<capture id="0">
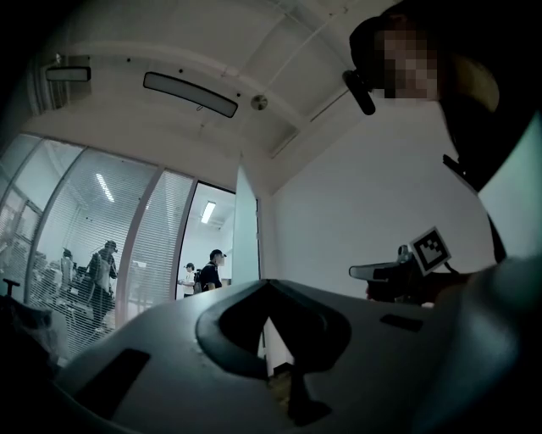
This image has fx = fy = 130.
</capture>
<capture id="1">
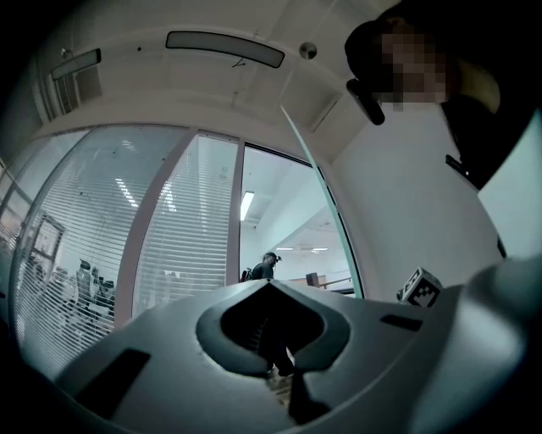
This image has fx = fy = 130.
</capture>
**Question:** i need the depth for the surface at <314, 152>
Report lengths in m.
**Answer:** approximately 1.56 metres

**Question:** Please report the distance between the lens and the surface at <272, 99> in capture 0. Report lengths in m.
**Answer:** approximately 1.56 metres

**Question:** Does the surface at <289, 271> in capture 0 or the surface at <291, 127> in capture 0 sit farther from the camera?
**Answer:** the surface at <291, 127> in capture 0

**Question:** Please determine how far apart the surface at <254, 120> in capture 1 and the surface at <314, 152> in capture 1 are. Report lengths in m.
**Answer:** approximately 0.89 metres

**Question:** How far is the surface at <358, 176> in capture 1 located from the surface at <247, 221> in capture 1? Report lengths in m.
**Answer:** approximately 3.61 metres

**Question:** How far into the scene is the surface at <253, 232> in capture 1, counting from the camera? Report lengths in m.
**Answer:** approximately 4.26 metres

